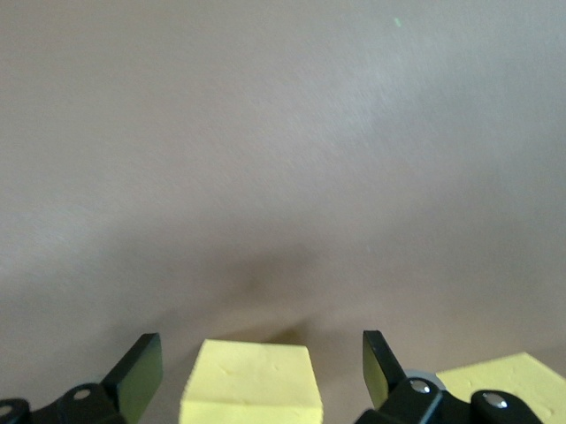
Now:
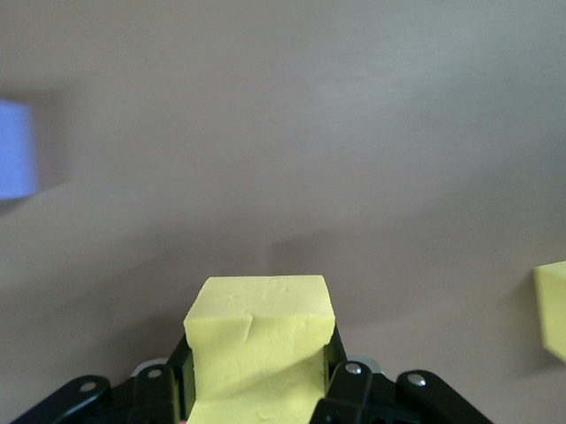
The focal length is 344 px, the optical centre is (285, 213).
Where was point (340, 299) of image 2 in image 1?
hidden
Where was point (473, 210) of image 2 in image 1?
[371, 312]
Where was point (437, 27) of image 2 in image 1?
[328, 115]
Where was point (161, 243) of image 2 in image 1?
[12, 349]
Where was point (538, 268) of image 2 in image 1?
[440, 374]
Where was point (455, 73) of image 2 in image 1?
[348, 165]
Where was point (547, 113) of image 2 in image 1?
[447, 210]
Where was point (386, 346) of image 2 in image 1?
out of view
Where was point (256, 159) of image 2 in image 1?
[126, 254]
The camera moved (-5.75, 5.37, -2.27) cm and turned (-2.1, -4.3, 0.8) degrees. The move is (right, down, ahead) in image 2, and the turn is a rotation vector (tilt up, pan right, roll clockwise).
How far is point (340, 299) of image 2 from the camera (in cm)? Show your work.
In image 1: hidden, so can't triangulate
Depth by eye ≈ 23.7 cm
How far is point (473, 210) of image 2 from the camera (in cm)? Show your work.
In image 1: (371, 312)
Lens distortion: small
Without the rotation = (371, 312) rotated by (2.1, 4.3, -0.8) degrees = (399, 299)
Parallax in y = 299 − 210 = 89 px
Pixels from centre = 299 − 213 = 86 px
Depth = (focal length × move down − pixels from centre × move ahead) ÷ parallax = (344 × 5.37 − 86 × (-2.27)) ÷ 89 = (1847.28 − (-195.22)) ÷ 89 = 2042.5 ÷ 89 = 22.9 cm
